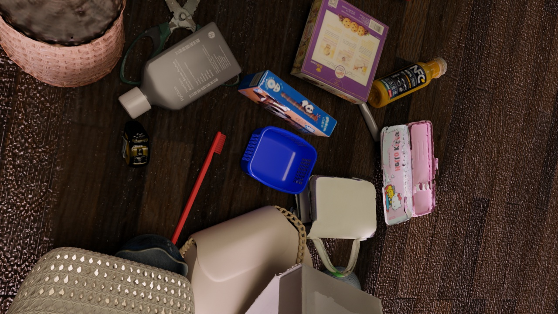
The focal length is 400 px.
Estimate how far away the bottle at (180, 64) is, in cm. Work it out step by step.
Edges: (124, 108), (228, 45)
Real size: about 17.8 cm
Size in pixels = sqrt((228 - 124)^2 + (108 - 45)^2) = 122 px
Distance = focal length * real size / size in pixels = 400 * 17.8 / 122 = 58.4 cm
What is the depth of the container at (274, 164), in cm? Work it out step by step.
Edges: (246, 147), (311, 174)
Real size: about 11.9 cm
Size in pixels = sqrt((311 - 246)^2 + (174 - 147)^2) = 70 px
Distance = focal length * real size / size in pixels = 400 * 11.9 / 70 = 68.0 cm
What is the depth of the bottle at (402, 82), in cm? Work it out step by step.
Edges: (367, 101), (446, 63)
Real size: about 17.5 cm
Size in pixels = sqrt((446 - 367)^2 + (101 - 63)^2) = 88 px
Distance = focal length * real size / size in pixels = 400 * 17.5 / 88 = 79.5 cm
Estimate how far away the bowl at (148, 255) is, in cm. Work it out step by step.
Edges: (115, 253), (187, 273)
Real size: about 11.0 cm
Size in pixels = sqrt((187 - 115)^2 + (273 - 253)^2) = 75 px
Distance = focal length * real size / size in pixels = 400 * 11.0 / 75 = 58.7 cm
